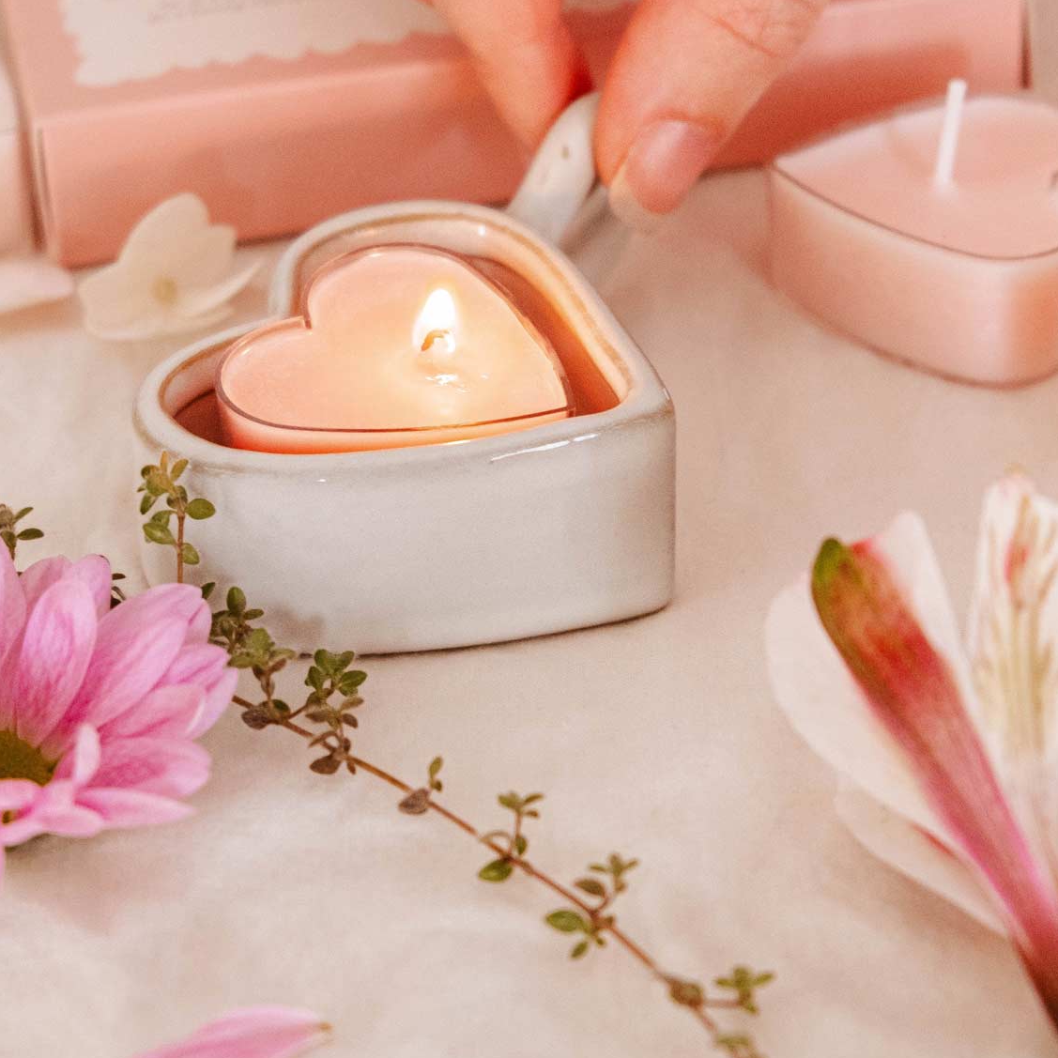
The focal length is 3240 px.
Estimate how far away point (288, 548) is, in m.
0.365
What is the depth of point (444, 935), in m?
0.345
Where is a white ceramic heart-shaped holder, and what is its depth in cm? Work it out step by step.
Position in the image: (446, 496)
Endpoints: (150, 575), (639, 352)
Size in the image = sqrt((639 - 150)**2 + (575 - 352)**2) = 537 px
Actual size ~ 6.1 cm
Depth = focal length * actual size / size in the image = 3240 * 6.1 / 537 = 36.8 cm
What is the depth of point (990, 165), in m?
0.435
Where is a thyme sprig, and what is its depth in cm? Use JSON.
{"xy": [498, 843], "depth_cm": 35.5}
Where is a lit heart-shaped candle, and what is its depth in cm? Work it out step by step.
Position in the image: (389, 362)
Endpoints: (220, 379), (544, 342)
Size in the image = sqrt((544 - 220)**2 + (379 - 342)**2) = 326 px
Actual size ~ 3.8 cm
Depth = focal length * actual size / size in the image = 3240 * 3.8 / 326 = 37.8 cm
